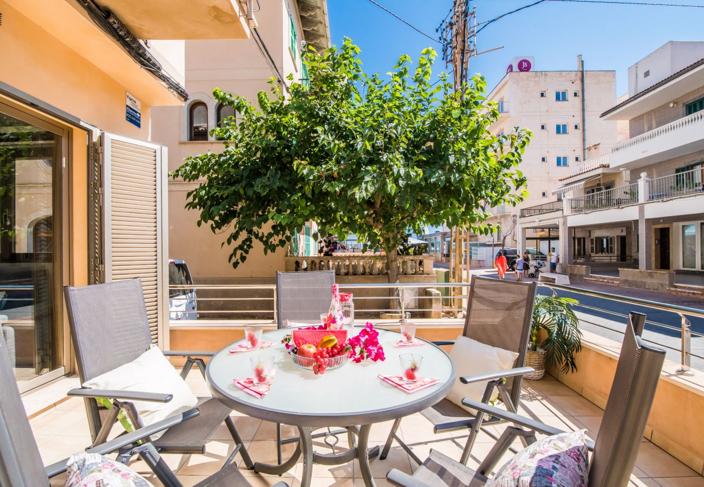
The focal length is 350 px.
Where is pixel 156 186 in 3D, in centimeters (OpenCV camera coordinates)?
(-214, -63, 388)

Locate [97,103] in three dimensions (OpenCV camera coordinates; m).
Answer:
(-2.70, -1.49, 3.76)

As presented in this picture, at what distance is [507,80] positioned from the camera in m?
28.0

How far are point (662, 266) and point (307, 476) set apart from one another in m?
20.4

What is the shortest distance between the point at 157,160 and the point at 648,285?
14.6 meters

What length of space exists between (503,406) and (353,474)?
1.38 meters

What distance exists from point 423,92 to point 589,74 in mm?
30381

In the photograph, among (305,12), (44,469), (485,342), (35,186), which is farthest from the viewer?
(305,12)

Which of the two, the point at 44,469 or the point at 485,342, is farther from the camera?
the point at 485,342

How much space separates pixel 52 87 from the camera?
3152mm

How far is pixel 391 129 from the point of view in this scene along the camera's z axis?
4.34 m

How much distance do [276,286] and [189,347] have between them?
1.93 metres

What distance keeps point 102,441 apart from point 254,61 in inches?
339

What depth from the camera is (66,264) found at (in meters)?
3.49

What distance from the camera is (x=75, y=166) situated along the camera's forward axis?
356 centimetres

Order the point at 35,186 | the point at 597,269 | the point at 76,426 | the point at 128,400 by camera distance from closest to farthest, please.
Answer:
the point at 128,400
the point at 76,426
the point at 35,186
the point at 597,269

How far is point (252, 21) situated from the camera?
3.88 metres

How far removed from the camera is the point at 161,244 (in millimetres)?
3881

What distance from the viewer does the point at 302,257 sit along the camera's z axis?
7.68 metres

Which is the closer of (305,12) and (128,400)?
(128,400)

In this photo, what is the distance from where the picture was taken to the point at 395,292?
21.5 feet

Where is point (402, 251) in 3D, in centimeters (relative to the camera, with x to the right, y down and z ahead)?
(114, 18, 805)

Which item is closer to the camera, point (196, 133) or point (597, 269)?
point (196, 133)
